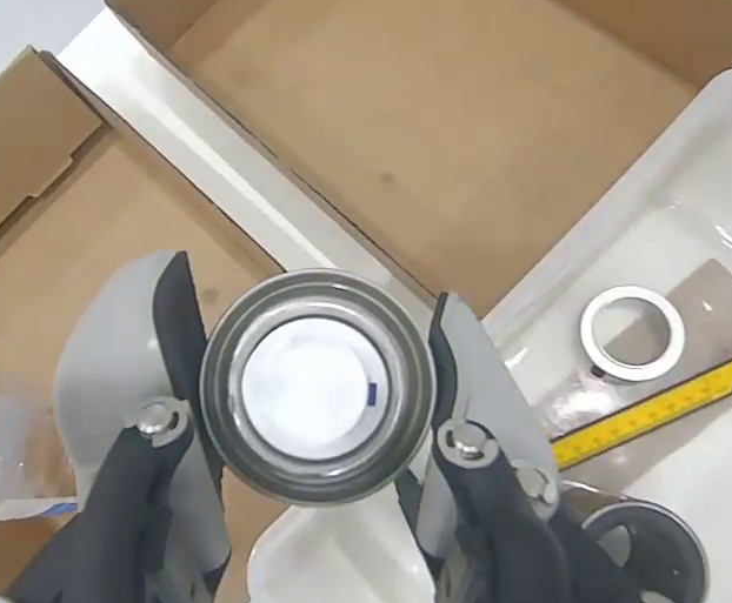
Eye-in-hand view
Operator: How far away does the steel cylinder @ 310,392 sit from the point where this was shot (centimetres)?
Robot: 10.6 cm
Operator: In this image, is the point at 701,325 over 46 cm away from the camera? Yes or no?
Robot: No
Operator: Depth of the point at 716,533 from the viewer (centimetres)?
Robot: 27.9 cm
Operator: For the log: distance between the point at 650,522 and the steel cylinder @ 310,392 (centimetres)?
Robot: 17.9 cm
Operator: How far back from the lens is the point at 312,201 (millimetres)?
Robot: 347 mm
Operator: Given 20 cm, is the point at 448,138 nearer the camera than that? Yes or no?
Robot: No
